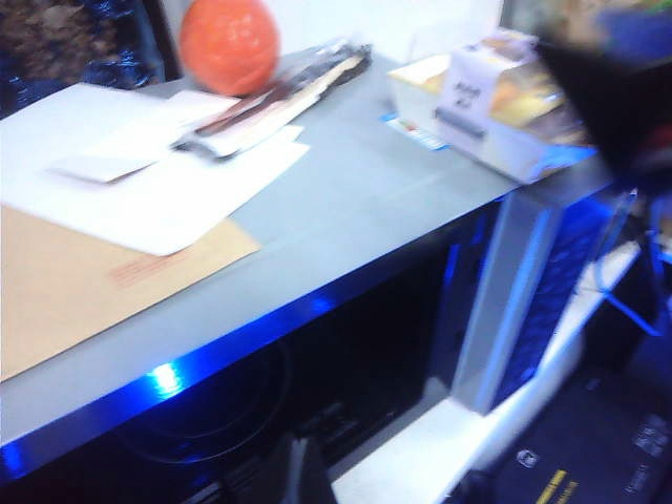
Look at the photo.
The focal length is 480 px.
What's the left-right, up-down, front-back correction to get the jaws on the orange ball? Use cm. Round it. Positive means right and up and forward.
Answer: -8, +4, +30
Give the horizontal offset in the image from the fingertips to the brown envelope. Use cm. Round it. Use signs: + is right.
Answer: -12
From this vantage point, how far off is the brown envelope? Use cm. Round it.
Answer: 22
